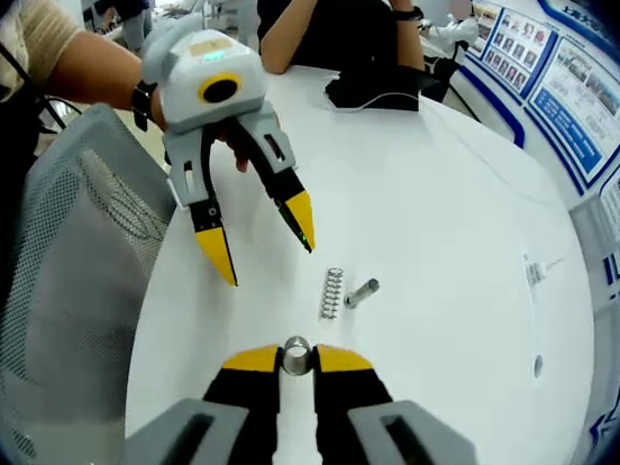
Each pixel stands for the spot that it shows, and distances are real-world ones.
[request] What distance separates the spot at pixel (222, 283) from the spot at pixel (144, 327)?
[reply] Estimated: 10 cm.
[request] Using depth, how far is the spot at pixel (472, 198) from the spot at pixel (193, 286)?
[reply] Close to 45 cm.
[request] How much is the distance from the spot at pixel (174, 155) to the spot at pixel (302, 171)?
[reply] Just about 19 cm.
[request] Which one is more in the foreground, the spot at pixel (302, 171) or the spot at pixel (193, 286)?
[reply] The spot at pixel (193, 286) is closer to the camera.
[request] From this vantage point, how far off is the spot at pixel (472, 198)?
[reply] Approximately 35 cm.
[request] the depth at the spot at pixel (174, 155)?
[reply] Its depth is about 15 cm.
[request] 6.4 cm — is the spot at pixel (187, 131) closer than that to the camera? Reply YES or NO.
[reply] NO
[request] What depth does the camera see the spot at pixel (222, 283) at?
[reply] 22 cm.
